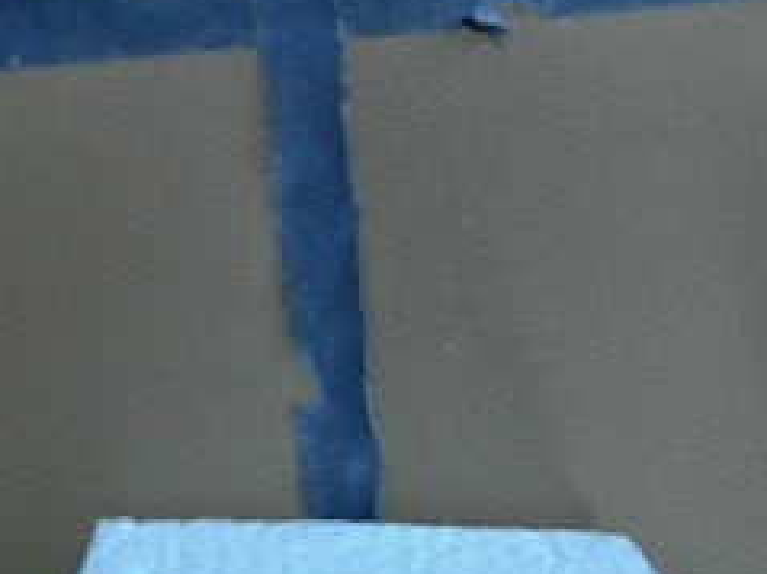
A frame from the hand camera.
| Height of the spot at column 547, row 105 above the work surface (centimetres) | 0 |
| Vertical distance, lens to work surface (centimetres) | 17 |
